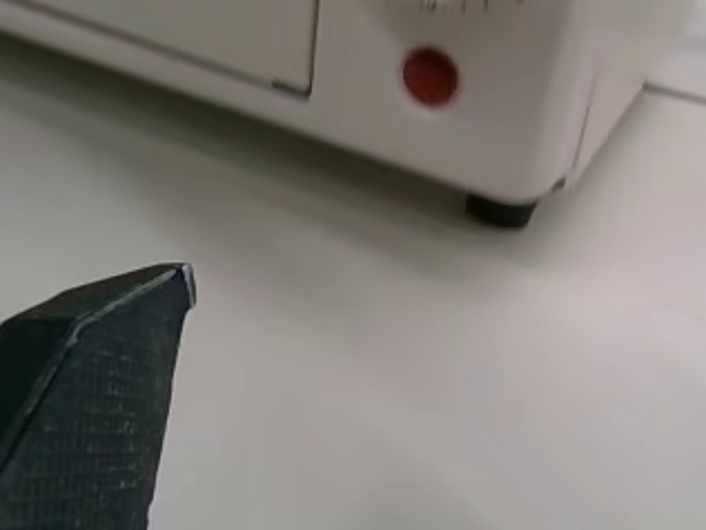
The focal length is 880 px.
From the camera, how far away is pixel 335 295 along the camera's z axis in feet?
0.640

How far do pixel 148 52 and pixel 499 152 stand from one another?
0.095 meters

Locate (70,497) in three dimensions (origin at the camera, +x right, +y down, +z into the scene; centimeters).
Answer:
(-2.2, 1.9, 7.4)

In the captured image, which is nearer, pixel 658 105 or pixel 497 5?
pixel 497 5

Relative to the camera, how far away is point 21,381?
7.2 centimetres

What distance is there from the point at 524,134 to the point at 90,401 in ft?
0.445

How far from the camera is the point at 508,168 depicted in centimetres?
19.7

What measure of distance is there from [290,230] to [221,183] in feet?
0.090

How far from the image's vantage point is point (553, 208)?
23.4 cm

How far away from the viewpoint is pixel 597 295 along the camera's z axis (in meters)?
0.203

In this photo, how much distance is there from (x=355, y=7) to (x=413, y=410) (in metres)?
0.090

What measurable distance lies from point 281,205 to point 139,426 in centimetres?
13.8

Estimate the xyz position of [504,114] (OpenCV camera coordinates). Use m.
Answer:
(0.034, -0.033, 0.192)

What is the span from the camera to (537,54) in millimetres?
184

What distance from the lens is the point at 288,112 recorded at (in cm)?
21.7

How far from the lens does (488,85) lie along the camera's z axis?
0.190 m

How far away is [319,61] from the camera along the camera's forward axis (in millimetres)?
205

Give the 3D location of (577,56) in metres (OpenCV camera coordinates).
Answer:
(0.049, -0.045, 0.185)

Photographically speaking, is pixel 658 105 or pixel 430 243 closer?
pixel 430 243

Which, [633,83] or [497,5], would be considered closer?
[497,5]

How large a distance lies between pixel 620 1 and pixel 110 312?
15.6 centimetres
